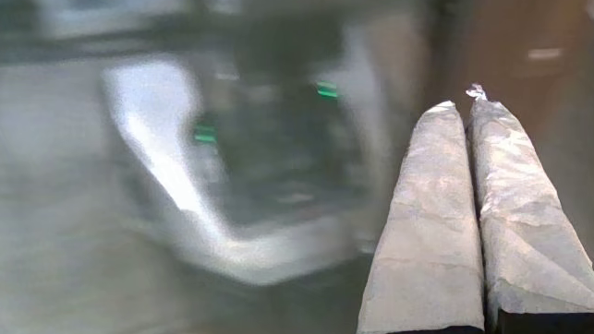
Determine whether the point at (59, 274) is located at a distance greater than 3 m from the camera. no
